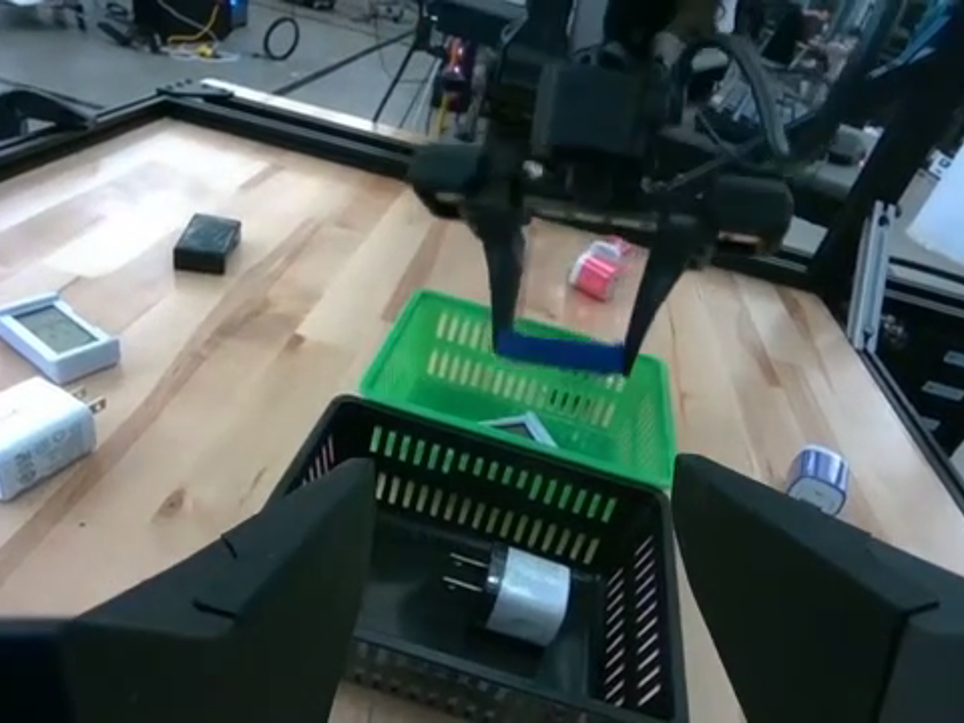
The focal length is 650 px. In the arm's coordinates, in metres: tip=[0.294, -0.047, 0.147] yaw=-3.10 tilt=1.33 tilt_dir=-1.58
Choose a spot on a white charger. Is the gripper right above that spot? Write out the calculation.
White charger: pixel (15, 434)
Spot straight below the gripper: below the picture
Gap right in the picture ≈ -0.172 m
Gap up in the picture ≈ 0.123 m
Picture right, in the arm's axes = (cos(yaw), sin(yaw)) = (cos(-3.10), sin(-3.10)) = (-0.999, -0.042)
Picture up, in the arm's axes = (-sin(yaw), cos(yaw)) = (0.042, -0.999)
Move = gap right × picture right + gap up × picture up = -0.172 × (-0.999, -0.042) + 0.123 × (0.042, -0.999) = (0.177, -0.116) m
New position = tip + move = (0.294, -0.047) + (0.177, -0.116) = (0.471, -0.163) m
Distance to move = √(0.177² + (-0.116)²) = 0.212 m
Lined up (within 0.02 m)? 0.212 ≥ 0.02, so no
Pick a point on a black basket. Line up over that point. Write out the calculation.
Black basket: pixel (635, 623)
Spot straight below the gripper: below the picture
Gap right in the picture ≈ 0.085 m
Gap up in the picture ≈ 0.072 m
Picture right, in the arm's axes = (cos(yaw), sin(yaw)) = (cos(-3.10), sin(-3.10)) = (-0.999, -0.042)
Picture up, in the arm's axes = (-sin(yaw), cos(yaw)) = (0.042, -0.999)
Move = gap right × picture right + gap up × picture up = 0.085 × (-0.999, -0.042) + 0.072 × (0.042, -0.999) = (-0.082, -0.075) m
New position = tip + move = (0.294, -0.047) + (-0.082, -0.075) = (0.212, -0.122) m
Distance to move = √((-0.082)² + (-0.075)²) = 0.111 m
Lined up before the move (within 0.02 m)? 0.111 ≥ 0.02, so no
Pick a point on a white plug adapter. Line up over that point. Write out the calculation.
White plug adapter: pixel (525, 595)
Spot straight below the gripper: below the picture
Gap right in the picture ≈ 0.042 m
Gap up in the picture ≈ 0.081 m
Picture right, in the arm's axes = (cos(yaw), sin(yaw)) = (cos(-3.10), sin(-3.10)) = (-0.999, -0.042)
Picture up, in the arm's axes = (-sin(yaw), cos(yaw)) = (0.042, -0.999)
Move = gap right × picture right + gap up × picture up = 0.042 × (-0.999, -0.042) + 0.081 × (0.042, -0.999) = (-0.039, -0.083) m
New position = tip + move = (0.294, -0.047) + (-0.039, -0.083) = (0.255, -0.130) m
Distance to move = √((-0.039)² + (-0.083)²) = 0.092 m
Lined up before the move (within 0.02 m)? 0.092 ≥ 0.02, so no
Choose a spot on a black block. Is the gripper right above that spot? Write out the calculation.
Black block: pixel (207, 239)
Spot straight below the gripper: below the picture
Gap right in the picture ≈ -0.167 m
Gap up in the picture ≈ 0.346 m
Picture right, in the arm's axes = (cos(yaw), sin(yaw)) = (cos(-3.10), sin(-3.10)) = (-0.999, -0.042)
Picture up, in the arm's axes = (-sin(yaw), cos(yaw)) = (0.042, -0.999)
Move = gap right × picture right + gap up × picture up = -0.167 × (-0.999, -0.042) + 0.346 × (0.042, -0.999) = (0.181, -0.339) m
New position = tip + move = (0.294, -0.047) + (0.181, -0.339) = (0.475, -0.386) m
Distance to move = √(0.181² + (-0.339)²) = 0.384 m
Lined up (within 0.02 m)? 0.384 ≥ 0.02, so no
